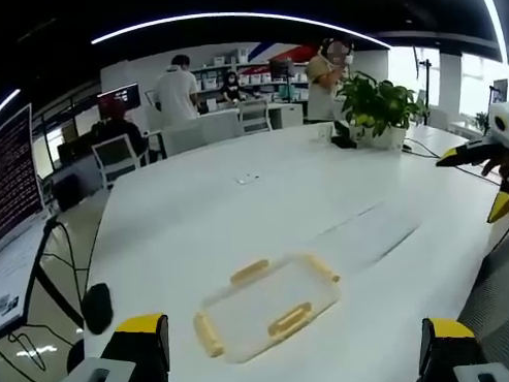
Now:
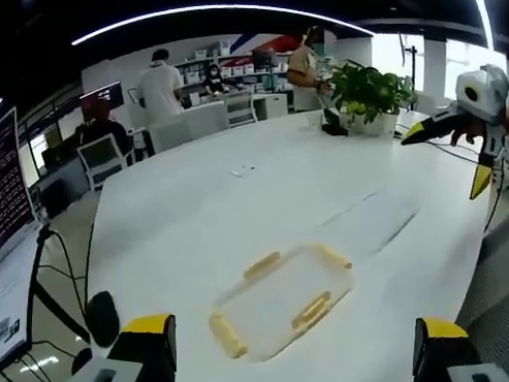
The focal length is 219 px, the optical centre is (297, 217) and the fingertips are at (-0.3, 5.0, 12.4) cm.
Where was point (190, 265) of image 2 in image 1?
[185, 267]
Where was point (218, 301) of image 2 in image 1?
[205, 303]
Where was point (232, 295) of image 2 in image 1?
[219, 298]
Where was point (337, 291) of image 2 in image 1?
[321, 303]
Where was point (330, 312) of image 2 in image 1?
[311, 323]
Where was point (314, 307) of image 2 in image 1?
[291, 316]
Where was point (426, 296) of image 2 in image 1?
[417, 313]
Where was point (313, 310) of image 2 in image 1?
[290, 319]
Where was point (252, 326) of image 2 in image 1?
[232, 329]
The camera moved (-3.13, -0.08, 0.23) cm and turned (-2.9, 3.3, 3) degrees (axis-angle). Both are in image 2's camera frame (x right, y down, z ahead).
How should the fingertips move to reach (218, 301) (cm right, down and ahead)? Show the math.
In image 1: (205, 303)
Lens distortion: too large to triangulate
Depth by eye ≈ 26.9 cm
Right of the camera ≈ -10.8 cm
Down from the camera ≈ 11.4 cm
Offset = (right, down, depth) − fingertips = (-10.8, 11.4, 26.9) − (-0.3, 5.0, 12.4) = (-10.5, 6.4, 14.5) cm
Between the fingers? no
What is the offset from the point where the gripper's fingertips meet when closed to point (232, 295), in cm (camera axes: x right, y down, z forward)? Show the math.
In image 1: (219, 298)
Lens distortion: too large to triangulate
Depth by eye ≈ 27.8 cm
Right of the camera ≈ -8.9 cm
Down from the camera ≈ 10.7 cm
Offset = (right, down, depth) − fingertips = (-8.9, 10.7, 27.8) − (-0.3, 5.0, 12.4) = (-8.6, 5.7, 15.4) cm
Between the fingers? no
